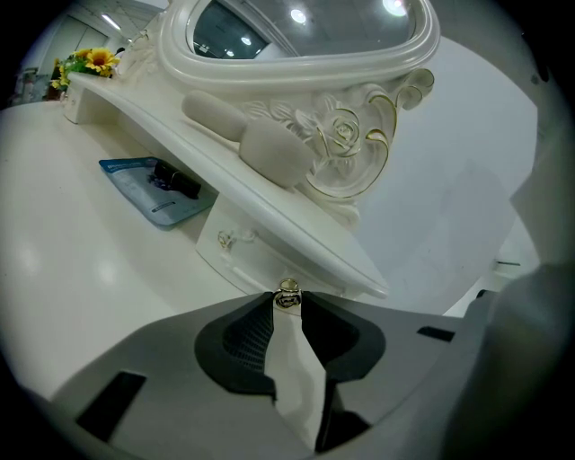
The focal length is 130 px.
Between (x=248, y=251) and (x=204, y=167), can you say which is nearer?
(x=204, y=167)

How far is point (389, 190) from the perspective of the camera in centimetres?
38.5

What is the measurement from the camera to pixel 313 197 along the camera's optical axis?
0.20 meters

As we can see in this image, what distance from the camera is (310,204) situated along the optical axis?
0.554 feet

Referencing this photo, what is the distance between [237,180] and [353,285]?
0.345 ft

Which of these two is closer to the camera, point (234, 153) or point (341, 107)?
point (234, 153)

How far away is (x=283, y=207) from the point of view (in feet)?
0.28

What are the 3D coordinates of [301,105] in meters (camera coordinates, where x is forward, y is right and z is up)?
(0.145, 0.018, 0.164)

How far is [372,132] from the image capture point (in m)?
0.15

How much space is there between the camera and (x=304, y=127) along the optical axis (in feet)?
0.50

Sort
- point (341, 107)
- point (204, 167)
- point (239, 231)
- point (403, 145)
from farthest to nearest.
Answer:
point (403, 145) → point (341, 107) → point (239, 231) → point (204, 167)

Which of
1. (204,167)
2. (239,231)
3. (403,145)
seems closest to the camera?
(204,167)

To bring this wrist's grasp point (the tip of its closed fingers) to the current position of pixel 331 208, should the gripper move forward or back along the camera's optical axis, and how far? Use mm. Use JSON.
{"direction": "forward", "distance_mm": 96}

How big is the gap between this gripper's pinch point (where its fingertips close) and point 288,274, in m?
0.02

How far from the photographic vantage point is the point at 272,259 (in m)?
0.11

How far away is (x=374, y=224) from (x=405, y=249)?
0.423ft

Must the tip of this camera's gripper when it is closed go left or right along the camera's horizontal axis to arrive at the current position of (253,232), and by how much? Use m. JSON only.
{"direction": "left", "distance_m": 0.034}

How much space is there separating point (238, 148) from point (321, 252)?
0.12m

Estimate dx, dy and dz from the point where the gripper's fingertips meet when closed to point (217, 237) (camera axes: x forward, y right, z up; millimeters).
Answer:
(1, -69, 45)

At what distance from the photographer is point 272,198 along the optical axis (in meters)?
0.09

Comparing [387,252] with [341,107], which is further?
[387,252]

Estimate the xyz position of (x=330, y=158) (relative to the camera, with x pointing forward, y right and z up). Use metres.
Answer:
(0.167, 0.057, 0.094)

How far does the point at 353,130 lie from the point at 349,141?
0.02m

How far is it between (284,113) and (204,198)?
0.542ft

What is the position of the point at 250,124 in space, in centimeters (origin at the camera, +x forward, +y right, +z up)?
(10.0, -3.3, 9.1)

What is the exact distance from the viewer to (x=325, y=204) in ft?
0.67

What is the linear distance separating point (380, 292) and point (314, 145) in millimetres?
180
